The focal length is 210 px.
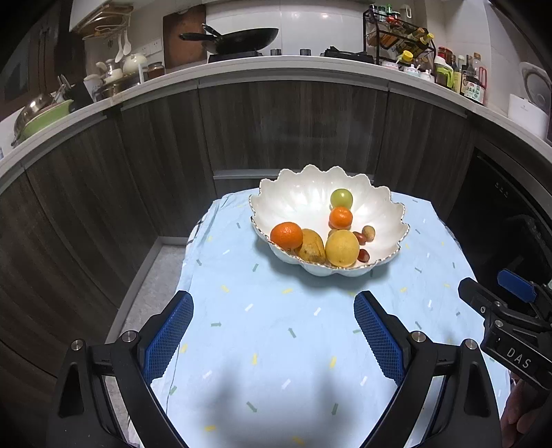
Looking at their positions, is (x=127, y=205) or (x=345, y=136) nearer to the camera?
(x=345, y=136)

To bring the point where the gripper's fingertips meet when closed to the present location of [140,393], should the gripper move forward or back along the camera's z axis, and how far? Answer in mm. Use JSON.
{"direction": "back", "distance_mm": 91}

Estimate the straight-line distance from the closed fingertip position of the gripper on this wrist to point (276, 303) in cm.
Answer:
17.3

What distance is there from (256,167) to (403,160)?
52.8cm

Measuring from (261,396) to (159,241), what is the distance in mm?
1014

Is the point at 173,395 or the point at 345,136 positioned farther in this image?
the point at 345,136

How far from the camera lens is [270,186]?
41.8cm

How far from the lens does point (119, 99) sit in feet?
1.62

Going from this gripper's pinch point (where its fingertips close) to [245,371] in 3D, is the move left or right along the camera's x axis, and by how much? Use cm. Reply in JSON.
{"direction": "left", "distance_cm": 3.4}

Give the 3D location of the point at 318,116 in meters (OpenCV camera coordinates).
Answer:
(0.137, -0.359, 0.565)

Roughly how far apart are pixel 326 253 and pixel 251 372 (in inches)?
7.93

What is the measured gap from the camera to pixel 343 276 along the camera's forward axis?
320mm

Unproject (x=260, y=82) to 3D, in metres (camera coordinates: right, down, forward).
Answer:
(-0.037, -0.446, 0.505)

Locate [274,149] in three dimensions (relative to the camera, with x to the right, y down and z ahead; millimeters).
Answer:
(1, -279, 655)

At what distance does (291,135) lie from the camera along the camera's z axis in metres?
0.62

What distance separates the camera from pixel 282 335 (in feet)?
0.84

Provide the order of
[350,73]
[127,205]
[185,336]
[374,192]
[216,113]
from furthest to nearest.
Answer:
[127,205] > [216,113] > [350,73] > [374,192] > [185,336]

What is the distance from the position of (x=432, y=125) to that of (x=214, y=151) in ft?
2.52

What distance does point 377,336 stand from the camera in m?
0.08

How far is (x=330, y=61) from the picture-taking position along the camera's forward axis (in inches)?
16.58

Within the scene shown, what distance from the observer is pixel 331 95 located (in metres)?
0.51

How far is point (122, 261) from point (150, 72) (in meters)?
0.98

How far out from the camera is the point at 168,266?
3.152ft

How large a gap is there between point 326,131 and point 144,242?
0.90m

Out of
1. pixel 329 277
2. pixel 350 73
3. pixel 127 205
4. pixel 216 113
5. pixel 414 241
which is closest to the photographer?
pixel 329 277

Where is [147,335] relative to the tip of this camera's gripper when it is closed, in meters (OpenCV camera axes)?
(-0.050, 0.005, -0.064)

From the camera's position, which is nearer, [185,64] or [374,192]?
[374,192]
